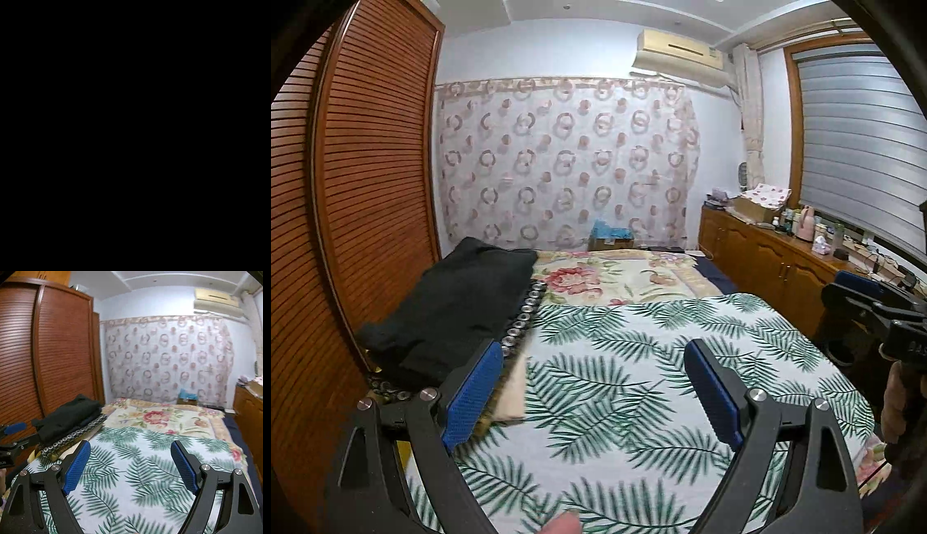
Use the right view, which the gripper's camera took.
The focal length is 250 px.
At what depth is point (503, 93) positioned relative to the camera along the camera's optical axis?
151.2 cm

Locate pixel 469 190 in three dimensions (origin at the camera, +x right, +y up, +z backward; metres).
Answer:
(-0.998, 0.709, -1.803)

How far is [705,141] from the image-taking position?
1859 millimetres

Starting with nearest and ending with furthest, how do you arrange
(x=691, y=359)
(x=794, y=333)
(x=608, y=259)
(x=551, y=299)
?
(x=691, y=359)
(x=794, y=333)
(x=551, y=299)
(x=608, y=259)

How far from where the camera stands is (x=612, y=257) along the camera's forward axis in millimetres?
1411

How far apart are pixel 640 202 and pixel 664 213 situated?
237 millimetres

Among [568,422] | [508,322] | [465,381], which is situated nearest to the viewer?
[465,381]

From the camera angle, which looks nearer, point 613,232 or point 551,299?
point 551,299

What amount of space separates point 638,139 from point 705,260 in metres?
1.109

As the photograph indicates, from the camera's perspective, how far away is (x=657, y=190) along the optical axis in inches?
78.85

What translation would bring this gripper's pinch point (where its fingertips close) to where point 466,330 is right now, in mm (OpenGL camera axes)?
(-138, -22, -122)

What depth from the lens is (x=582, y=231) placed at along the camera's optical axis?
6.801ft

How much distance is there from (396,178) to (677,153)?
6.571 feet

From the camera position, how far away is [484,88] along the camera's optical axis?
1463 mm

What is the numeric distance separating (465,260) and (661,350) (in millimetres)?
316

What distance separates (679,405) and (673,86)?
7.524 feet

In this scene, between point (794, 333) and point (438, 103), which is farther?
point (438, 103)

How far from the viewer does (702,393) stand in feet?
0.295

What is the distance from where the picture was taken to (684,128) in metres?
1.790

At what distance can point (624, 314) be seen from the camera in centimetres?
45.4

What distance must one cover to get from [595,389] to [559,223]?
184.3 cm

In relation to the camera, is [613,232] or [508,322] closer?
[508,322]

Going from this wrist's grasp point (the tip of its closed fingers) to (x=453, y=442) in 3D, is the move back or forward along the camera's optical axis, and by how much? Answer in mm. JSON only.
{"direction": "back", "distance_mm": 71}

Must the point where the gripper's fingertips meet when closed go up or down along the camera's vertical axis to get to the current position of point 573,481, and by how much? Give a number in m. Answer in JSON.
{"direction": "down", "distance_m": 0.162}

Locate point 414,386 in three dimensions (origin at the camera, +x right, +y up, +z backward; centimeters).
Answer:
(-18.6, -11.3, -20.1)

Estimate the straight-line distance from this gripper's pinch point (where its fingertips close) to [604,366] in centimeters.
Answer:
22.3

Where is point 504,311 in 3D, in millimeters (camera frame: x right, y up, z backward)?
(-104, -40, -290)
